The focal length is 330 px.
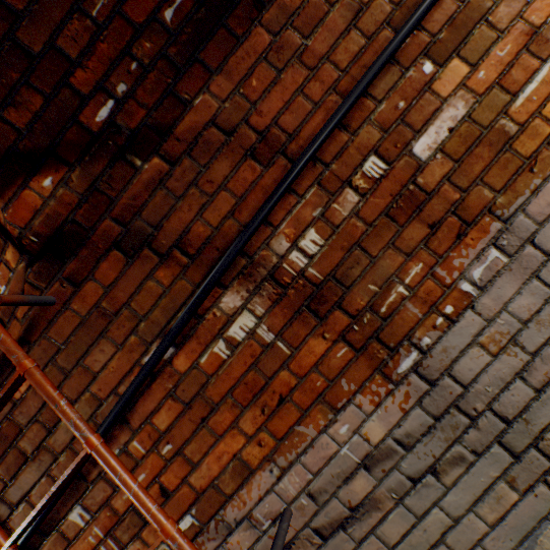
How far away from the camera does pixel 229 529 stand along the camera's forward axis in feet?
4.22

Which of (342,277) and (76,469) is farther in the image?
(342,277)

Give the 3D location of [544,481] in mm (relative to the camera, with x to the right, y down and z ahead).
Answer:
(938, 718, 1067)

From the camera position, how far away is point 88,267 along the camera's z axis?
4.45ft

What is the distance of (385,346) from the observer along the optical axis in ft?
3.97

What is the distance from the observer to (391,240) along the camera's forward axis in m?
1.23

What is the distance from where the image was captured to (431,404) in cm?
116

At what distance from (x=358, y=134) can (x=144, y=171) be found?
844 mm

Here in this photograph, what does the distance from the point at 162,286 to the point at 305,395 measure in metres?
0.73

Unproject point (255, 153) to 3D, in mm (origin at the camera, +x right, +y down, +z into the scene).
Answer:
(-73, -480, 1302)

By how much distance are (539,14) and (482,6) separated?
204 millimetres

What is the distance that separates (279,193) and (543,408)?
3.99 ft

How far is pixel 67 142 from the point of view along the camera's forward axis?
127cm

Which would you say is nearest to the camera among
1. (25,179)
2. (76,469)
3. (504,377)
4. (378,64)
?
(76,469)

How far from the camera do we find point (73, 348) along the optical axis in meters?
1.39

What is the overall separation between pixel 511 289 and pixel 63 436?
1.89m

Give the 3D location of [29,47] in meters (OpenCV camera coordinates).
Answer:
(-0.84, -0.78, 1.18)

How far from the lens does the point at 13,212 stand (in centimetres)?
129

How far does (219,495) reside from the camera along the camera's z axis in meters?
1.30

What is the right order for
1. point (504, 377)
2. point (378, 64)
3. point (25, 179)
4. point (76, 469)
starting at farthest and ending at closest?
point (25, 179), point (378, 64), point (504, 377), point (76, 469)

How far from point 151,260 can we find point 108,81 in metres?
0.67

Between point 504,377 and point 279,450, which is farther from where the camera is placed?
point 279,450

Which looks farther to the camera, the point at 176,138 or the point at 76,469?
the point at 176,138
